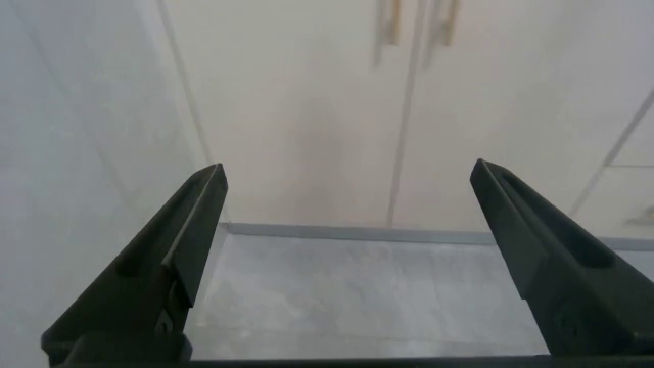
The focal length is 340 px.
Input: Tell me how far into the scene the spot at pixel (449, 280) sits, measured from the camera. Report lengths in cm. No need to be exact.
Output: roughly 81 centimetres
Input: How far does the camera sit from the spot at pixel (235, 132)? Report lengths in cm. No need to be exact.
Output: roughly 63 centimetres
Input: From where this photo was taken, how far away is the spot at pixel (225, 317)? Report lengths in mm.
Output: roughly 759 millimetres
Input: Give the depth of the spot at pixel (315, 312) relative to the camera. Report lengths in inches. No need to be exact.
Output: roughly 30 inches
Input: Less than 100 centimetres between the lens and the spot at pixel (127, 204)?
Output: yes
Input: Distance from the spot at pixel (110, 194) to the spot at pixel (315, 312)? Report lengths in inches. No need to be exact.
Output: roughly 20 inches
